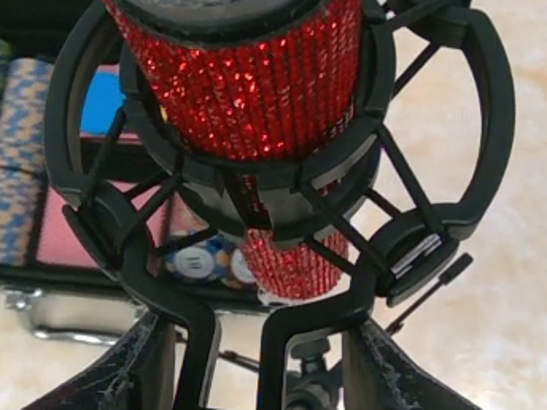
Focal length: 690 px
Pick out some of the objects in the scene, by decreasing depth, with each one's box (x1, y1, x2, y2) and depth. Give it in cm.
- light blue object: [81, 70, 124, 135]; 52.1 cm
- poker chip stack: [165, 197, 232, 283]; 47.9 cm

